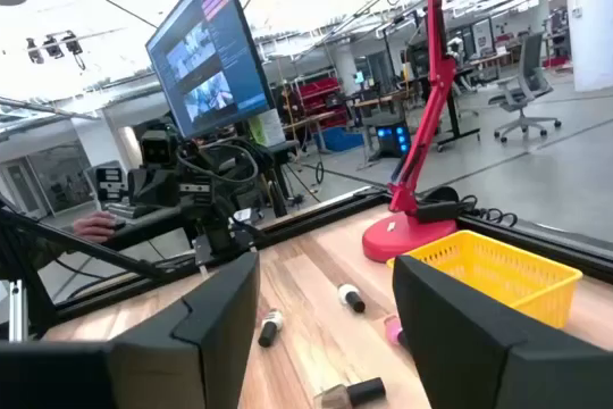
Q1. For the fingertips to meet the yellow bin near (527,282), what sideways, vertical and forward/back shift is required in cm?
A1. For the jaws to reach the yellow bin, they need to travel 22.6 cm to the right, 14.6 cm down and 22.6 cm forward.

